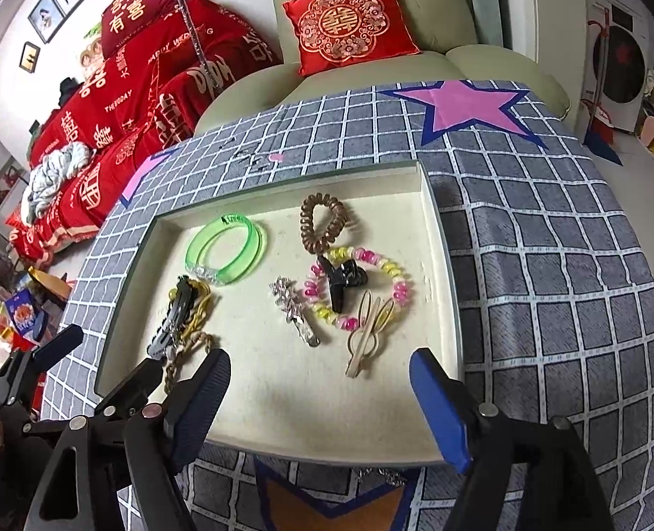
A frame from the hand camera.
<question>Depth-wise, pixel (197, 267) or pixel (165, 383): which comes first?</question>
<answer>pixel (165, 383)</answer>
<question>How far would I have to move to get from pixel (197, 267) to pixel (271, 386) in a straight line (centimetres)? Roughly is fine. Don't use digits.</question>
<answer>thirteen centimetres</answer>
<question>Need depth of pixel (278, 107) from the camera. Use centimetres. Roughly is fine. Don't use digits.</question>
<answer>forty-three centimetres</answer>
<question>what is distance of pixel (445, 396) to the camera
Use centimetres. Roughly is fine. Don't use digits.</question>
<answer>eight centimetres</answer>
<question>please estimate depth for pixel (138, 129)
Use centimetres. Roughly is fine. Don't use digits.</question>
<answer>one hundred six centimetres</answer>
<question>How distant is pixel (165, 383) from pixel (138, 129) (centimetres)? Roughly is fine. Don't use digits.</question>
<answer>one hundred forty centimetres</answer>
<question>Is pixel (271, 386) or pixel (373, 223) the nearer one?</question>
<answer>pixel (271, 386)</answer>
